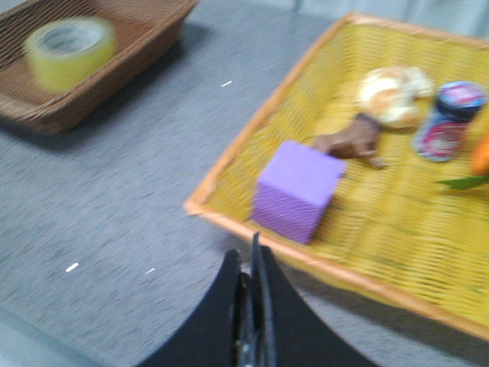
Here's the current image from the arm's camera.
<question>Which of the roll or the dark-lidded jar would a right-to-left scan of the image pass over first?</question>
<answer>the dark-lidded jar</answer>
<question>Which wording, closer to or farther from, turns 'the purple block at (298, 183) is ___ the lens than the roll' into a correct statement?</question>
<answer>closer to</answer>
<question>Measuring in pixels up from the bottom edge of the photo, is the purple block at (298, 183) at a lesser height than the roll?</question>
<answer>yes</answer>
<question>To help someone find the roll, should I tell them to look right of the purple block at (298, 183) in the image?</question>
<answer>no</answer>
<question>Seen from the camera, which direction should I sweep my arm to get from the dark-lidded jar over to the purple block at (298, 183): right or left?</question>
<answer>left</answer>
<question>If a portrait-mode effect kept the foreground crisp and blurred the background, which of the roll or the purple block at (298, 183) would end up sharper?</question>
<answer>the purple block</answer>
